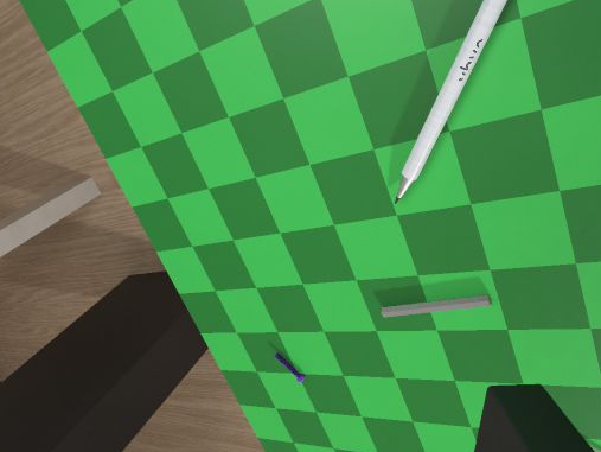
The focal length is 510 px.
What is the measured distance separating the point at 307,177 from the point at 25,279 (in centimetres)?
235.9

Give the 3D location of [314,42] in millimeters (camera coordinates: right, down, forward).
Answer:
(7, -89, 251)

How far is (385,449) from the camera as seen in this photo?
0.383 metres

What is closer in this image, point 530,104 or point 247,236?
point 530,104

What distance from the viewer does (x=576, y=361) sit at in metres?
0.277

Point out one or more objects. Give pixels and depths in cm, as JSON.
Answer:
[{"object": "bolt", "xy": [289, 368], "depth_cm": 37.8}, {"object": "pen", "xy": [466, 58], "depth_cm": 21.8}]

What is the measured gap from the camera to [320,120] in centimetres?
27.1

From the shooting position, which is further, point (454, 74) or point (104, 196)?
point (104, 196)

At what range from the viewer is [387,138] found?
0.260m

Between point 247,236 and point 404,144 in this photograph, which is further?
point 247,236

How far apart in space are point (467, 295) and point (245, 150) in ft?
0.490

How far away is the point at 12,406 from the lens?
4.291 ft

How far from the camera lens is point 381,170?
0.270 meters

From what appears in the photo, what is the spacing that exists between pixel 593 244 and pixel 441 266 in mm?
72

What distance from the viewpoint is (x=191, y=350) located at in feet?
4.678

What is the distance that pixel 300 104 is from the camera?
27.1 cm

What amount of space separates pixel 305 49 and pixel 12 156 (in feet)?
6.314

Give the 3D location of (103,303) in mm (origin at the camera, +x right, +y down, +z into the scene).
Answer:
(-674, 264, 1733)
